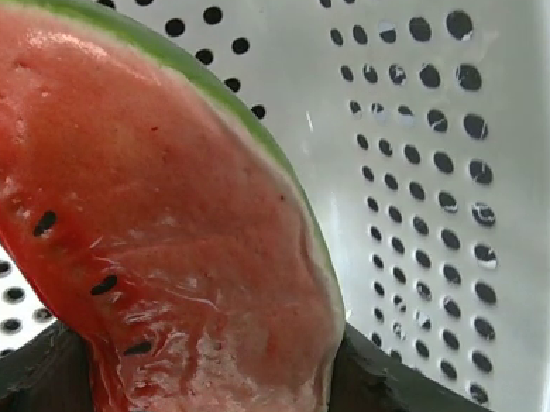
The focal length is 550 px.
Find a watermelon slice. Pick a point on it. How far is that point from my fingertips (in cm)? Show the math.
Where the fingertips would meet: pixel (213, 326), depth ≈ 14.9 cm
Watermelon slice: pixel (148, 206), depth ≈ 10.1 cm
Forward = object depth - fingertip depth = 10.1 - 14.9 = -4.8 cm
Right of the fingertips ≈ -1.1 cm
Down from the fingertips ≈ -2.8 cm
Straight-line distance = sqrt(forward^2 + right^2 + down^2) = sqrt((-4.8)^2 + (-1.1)^2 + (-2.8)^2) = 5.7 cm
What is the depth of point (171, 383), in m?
0.119
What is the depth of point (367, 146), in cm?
18.0
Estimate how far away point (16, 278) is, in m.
0.181
